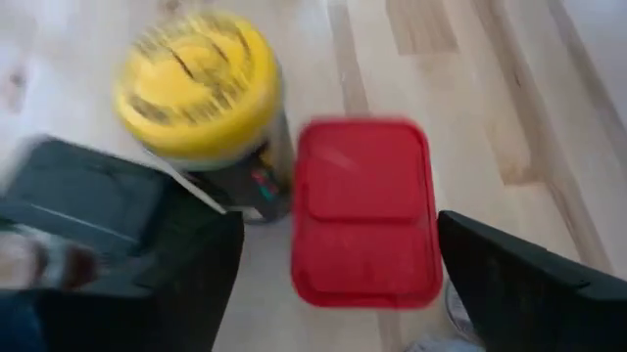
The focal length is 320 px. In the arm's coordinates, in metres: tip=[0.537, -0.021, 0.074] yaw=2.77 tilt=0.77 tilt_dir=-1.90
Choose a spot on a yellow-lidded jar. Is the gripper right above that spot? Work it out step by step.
Yellow-lidded jar: pixel (196, 83)
Going straight down, the gripper lands at: (343, 227)
Gap right in the picture ≈ -0.040 m
Gap up in the picture ≈ 0.031 m
Picture right, in the arm's axes = (cos(yaw), sin(yaw)) = (cos(2.77), sin(2.77)) = (-0.932, 0.363)
Picture up, in the arm's axes = (-sin(yaw), cos(yaw)) = (-0.363, -0.932)
Move = gap right * picture right + gap up * picture up = -0.040 * (-0.932, 0.363) + 0.031 * (-0.363, -0.932) = (0.026, -0.043) m
New position = tip + move = (0.537, -0.021) + (0.026, -0.043) = (0.563, -0.064) m
Length of the move = sqrt(0.026^2 + (-0.043)^2) = 0.050 m
Lined up (within 0.02 m)? 0.050 >= 0.02, so no
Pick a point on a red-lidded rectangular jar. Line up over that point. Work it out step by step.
Red-lidded rectangular jar: pixel (364, 211)
Going straight down, the gripper lands at: (343, 227)
Gap right in the picture ≈ 0.007 m
Gap up in the picture ≈ 0.003 m
Picture right, in the arm's axes = (cos(yaw), sin(yaw)) = (cos(2.77), sin(2.77)) = (-0.932, 0.363)
Picture up, in the arm's axes = (-sin(yaw), cos(yaw)) = (-0.363, -0.932)
Move = gap right * picture right + gap up * picture up = 0.007 * (-0.932, 0.363) + 0.003 * (-0.363, -0.932) = (-0.008, 0.000) m
New position = tip + move = (0.537, -0.021) + (-0.008, 0.000) = (0.529, -0.021) m
Length of the move = sqrt((-0.008)^2 + 0.000^2) = 0.008 m
Lined up before moving (within 0.02 m)? 0.008 < 0.02, so yes
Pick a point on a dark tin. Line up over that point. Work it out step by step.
Dark tin: pixel (79, 196)
Going straight down, the gripper lands at: (343, 227)
Gap right in the picture ≈ -0.087 m
Gap up in the picture ≈ 0.008 m
Picture right, in the arm's axes = (cos(yaw), sin(yaw)) = (cos(2.77), sin(2.77)) = (-0.932, 0.363)
Picture up, in the arm's axes = (-sin(yaw), cos(yaw)) = (-0.363, -0.932)
Move = gap right * picture right + gap up * picture up = -0.087 * (-0.932, 0.363) + 0.008 * (-0.363, -0.932) = (0.078, -0.039) m
New position = tip + move = (0.537, -0.021) + (0.078, -0.039) = (0.615, -0.060) m
Length of the move = sqrt(0.078^2 + (-0.039)^2) = 0.087 m
Lined up before moving (within 0.02 m)? 0.087 >= 0.02, so no
